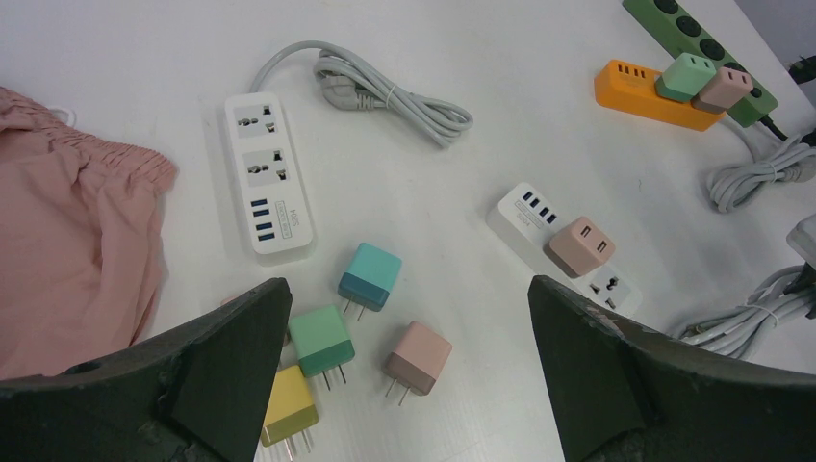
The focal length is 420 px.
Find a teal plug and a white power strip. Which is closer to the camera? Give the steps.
Teal plug: at (689, 72), depth: about 46.0 cm
White power strip: at (273, 194), depth: about 34.7 cm
Compare the depths: 34.7 < 46.0
Closer to the camera: white power strip
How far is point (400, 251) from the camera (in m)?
0.38
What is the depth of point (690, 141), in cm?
52.0
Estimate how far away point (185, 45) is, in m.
0.42
